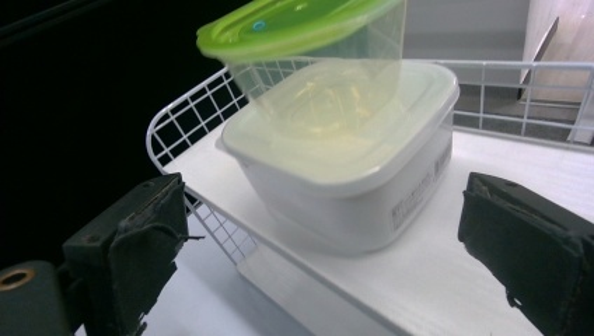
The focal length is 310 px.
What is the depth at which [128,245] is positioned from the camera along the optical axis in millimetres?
66

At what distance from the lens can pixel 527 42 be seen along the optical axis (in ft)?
4.319

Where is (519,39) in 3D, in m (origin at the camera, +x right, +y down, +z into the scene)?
(0.955, -0.549, 1.297)

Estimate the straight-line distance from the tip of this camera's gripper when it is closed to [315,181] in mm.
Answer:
26

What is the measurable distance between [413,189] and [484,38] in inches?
62.26

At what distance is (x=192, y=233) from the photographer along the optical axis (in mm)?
540

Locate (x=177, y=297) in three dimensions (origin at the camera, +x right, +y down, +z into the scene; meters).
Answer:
(-0.175, 0.191, 0.444)

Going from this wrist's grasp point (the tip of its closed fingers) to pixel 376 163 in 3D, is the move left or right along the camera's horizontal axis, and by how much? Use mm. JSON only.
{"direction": "right", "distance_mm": 26}

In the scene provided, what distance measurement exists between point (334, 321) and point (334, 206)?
24.2 cm

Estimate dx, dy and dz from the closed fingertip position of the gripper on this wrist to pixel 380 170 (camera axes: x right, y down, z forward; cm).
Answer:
(2.7, -0.5, 1.9)

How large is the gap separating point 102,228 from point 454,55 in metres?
1.783

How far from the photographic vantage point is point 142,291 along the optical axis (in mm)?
71

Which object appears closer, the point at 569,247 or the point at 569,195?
the point at 569,247

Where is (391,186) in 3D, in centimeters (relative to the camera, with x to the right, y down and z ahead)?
(4.4, 0.9, 14.2)

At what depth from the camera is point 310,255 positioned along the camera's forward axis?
18.3 cm

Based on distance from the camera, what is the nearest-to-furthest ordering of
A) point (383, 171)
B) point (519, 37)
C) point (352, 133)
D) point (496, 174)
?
point (383, 171)
point (352, 133)
point (496, 174)
point (519, 37)

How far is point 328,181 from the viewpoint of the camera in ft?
0.445

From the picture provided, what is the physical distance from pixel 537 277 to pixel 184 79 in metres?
1.242

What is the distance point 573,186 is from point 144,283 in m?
0.211

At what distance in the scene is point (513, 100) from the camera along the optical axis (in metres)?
1.466

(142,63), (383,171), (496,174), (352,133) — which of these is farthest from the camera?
(142,63)

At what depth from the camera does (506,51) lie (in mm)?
1361

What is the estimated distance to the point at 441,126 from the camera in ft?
0.519

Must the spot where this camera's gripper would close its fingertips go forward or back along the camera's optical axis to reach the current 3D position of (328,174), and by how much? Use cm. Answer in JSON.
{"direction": "forward", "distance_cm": 2.7}

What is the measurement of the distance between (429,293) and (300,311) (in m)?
0.242

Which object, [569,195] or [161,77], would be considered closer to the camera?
[569,195]

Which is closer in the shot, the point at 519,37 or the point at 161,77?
the point at 161,77
